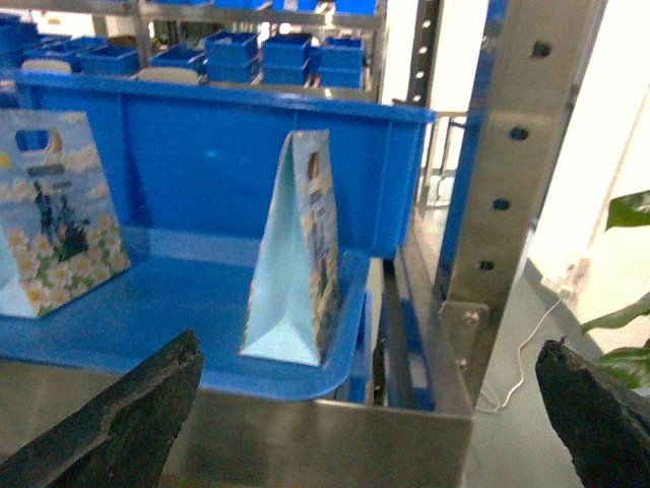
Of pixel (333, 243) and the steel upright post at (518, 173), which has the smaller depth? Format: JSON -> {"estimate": "steel upright post at (518, 173)"}
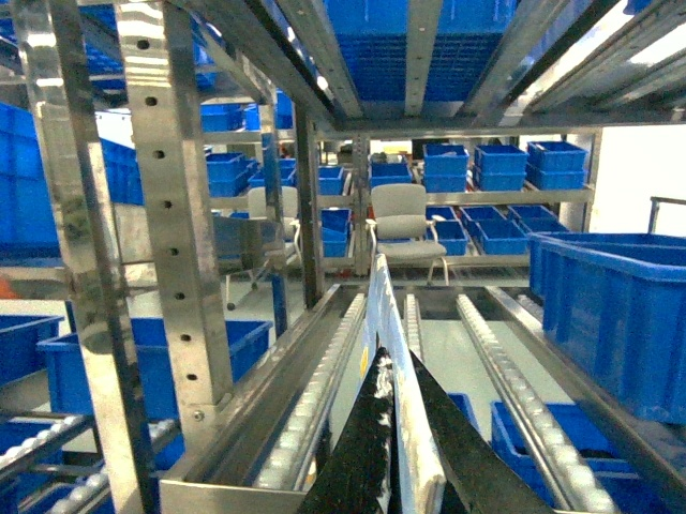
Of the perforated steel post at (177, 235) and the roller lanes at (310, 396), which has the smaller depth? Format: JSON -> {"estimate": "perforated steel post"}
